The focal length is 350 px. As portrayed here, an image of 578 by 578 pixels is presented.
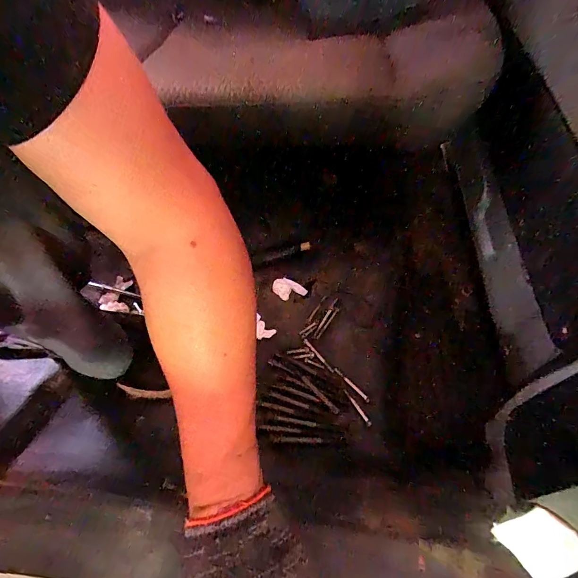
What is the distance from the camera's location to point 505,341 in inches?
18.43

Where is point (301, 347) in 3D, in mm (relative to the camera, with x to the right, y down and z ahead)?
(19, 90, 540)

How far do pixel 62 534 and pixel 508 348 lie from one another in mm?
537

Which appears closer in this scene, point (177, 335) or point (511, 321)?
point (177, 335)

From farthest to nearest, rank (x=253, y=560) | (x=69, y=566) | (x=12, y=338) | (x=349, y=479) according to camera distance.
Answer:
(x=12, y=338)
(x=349, y=479)
(x=69, y=566)
(x=253, y=560)

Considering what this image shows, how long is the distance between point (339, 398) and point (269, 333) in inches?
5.67

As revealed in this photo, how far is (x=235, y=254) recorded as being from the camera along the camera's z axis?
258 millimetres

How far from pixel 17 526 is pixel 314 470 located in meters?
0.30

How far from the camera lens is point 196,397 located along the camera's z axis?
0.26m

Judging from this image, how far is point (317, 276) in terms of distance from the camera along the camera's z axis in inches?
23.72

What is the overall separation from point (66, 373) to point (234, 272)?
1.379ft

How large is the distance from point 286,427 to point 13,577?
29.7 centimetres

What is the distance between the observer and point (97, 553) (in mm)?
307

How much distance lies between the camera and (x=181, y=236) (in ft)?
0.73

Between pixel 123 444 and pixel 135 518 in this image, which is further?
pixel 123 444

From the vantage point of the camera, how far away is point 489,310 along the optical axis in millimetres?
481

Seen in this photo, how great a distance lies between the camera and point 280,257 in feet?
2.05

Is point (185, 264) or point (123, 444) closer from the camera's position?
point (185, 264)

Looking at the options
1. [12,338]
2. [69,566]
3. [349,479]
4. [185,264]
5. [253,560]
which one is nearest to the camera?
[185,264]

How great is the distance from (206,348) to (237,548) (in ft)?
0.50

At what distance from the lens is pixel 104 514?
1.062 ft

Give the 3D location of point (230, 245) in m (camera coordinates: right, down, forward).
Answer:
(-0.042, -0.031, 0.252)

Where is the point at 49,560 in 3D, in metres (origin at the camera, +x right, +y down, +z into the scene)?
(-0.208, 0.236, 0.305)
